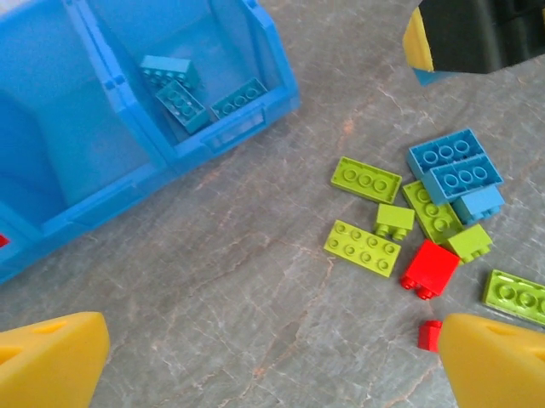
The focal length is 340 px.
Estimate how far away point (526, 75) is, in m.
0.36
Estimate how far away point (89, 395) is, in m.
0.09
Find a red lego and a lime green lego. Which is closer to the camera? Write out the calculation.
Red lego: pixel (432, 268), depth ~ 28.4 cm
Lime green lego: pixel (349, 242), depth ~ 31.5 cm
Depths: 28.4 < 31.5
Answer: red lego
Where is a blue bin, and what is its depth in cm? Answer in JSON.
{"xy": [78, 102], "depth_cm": 44.8}
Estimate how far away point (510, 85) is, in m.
0.36
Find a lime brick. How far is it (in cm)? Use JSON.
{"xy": [439, 223], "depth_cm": 31.8}
